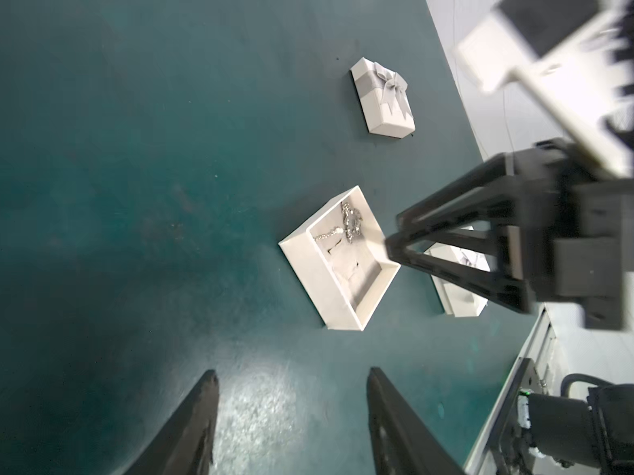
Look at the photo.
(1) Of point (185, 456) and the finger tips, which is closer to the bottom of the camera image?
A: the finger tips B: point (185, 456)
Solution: B
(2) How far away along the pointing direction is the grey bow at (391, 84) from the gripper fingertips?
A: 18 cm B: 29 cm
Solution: B
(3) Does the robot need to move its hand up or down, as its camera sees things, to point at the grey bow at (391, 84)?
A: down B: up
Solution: B
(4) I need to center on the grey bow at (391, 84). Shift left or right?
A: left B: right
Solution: B
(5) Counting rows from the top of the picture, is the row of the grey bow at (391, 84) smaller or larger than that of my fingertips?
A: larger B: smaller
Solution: B
